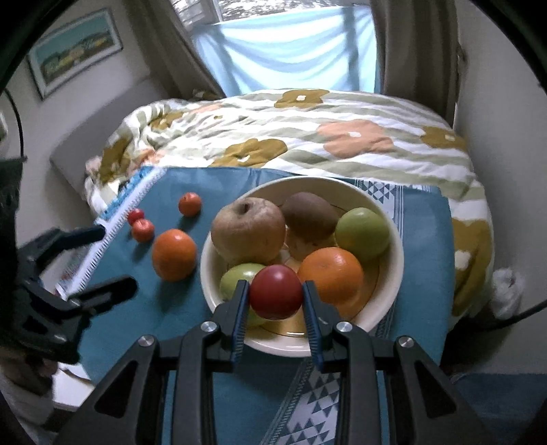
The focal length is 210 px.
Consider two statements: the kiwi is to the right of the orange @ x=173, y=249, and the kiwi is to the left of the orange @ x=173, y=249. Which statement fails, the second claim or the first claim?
The second claim
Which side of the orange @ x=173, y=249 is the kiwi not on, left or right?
Left
